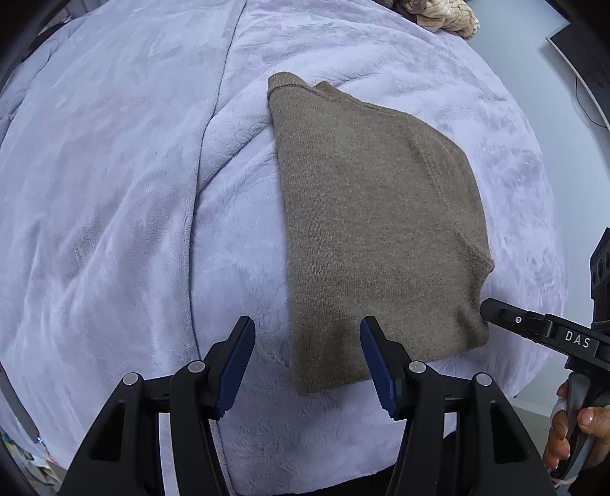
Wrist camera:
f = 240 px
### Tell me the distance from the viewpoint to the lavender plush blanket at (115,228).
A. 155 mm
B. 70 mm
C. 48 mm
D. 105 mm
A.

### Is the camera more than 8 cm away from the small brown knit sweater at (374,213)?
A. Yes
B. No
A.

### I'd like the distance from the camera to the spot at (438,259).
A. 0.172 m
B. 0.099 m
A.

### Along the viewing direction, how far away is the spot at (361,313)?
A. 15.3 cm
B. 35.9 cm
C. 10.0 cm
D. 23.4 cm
A.

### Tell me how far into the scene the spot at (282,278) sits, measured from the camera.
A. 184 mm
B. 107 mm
A.

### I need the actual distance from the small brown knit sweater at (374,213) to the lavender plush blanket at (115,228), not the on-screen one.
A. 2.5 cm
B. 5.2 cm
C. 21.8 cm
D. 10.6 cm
C.

